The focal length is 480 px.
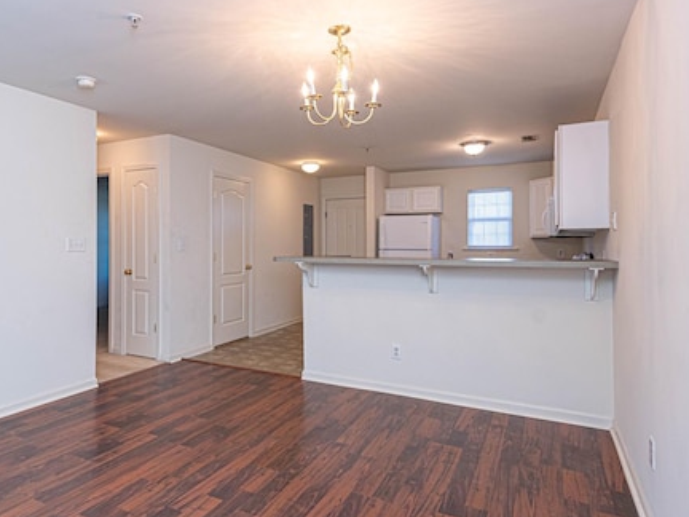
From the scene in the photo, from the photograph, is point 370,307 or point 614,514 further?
point 370,307

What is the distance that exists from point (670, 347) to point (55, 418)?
11.7 ft

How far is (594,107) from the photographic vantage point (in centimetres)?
427

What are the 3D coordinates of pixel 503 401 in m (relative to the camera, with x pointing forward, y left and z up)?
(3.76, -1.15, -1.05)

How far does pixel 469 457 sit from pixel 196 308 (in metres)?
3.34

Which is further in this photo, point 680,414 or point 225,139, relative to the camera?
point 225,139

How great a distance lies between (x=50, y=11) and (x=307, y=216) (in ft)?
18.6

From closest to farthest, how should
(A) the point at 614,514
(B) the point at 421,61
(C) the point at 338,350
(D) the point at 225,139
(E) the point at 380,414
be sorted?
(A) the point at 614,514 < (B) the point at 421,61 < (E) the point at 380,414 < (C) the point at 338,350 < (D) the point at 225,139

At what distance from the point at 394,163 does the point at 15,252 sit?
494cm

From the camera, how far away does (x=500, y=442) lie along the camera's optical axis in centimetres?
317

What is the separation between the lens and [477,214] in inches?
285

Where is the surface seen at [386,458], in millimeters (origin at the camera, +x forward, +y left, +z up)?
(2852, -228, -1151)

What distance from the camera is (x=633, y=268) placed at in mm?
2650

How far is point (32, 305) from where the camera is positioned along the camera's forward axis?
3.42 m

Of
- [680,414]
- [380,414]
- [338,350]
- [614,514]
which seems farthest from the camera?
[338,350]

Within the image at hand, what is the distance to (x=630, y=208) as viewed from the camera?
2653mm

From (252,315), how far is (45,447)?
3625 mm

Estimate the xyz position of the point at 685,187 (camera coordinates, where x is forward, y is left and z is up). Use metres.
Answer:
(1.71, -1.10, 0.23)

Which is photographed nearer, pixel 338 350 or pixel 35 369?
pixel 35 369

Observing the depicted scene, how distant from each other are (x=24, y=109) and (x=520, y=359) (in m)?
4.11

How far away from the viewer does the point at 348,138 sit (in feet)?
16.8

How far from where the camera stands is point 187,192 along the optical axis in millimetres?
5006

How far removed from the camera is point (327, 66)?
3058mm
